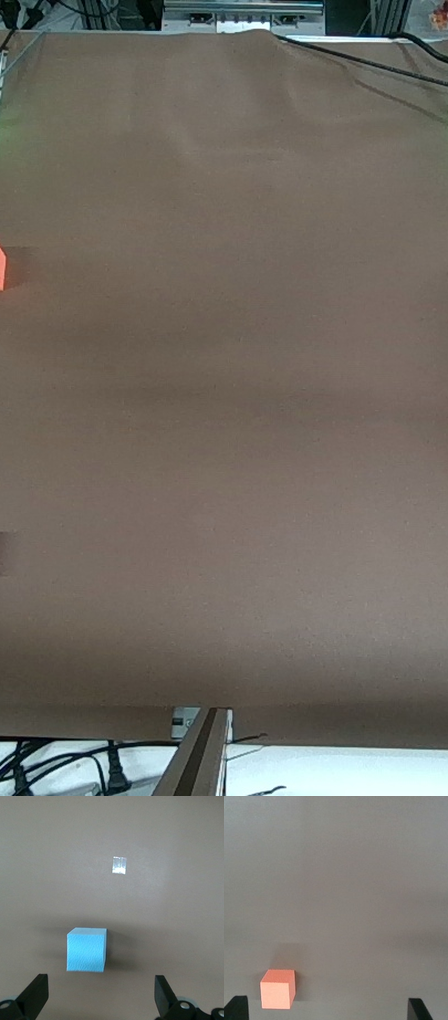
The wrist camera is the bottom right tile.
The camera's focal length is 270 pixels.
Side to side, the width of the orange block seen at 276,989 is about 75 millimeters.
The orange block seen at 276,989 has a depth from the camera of 565 millimeters.
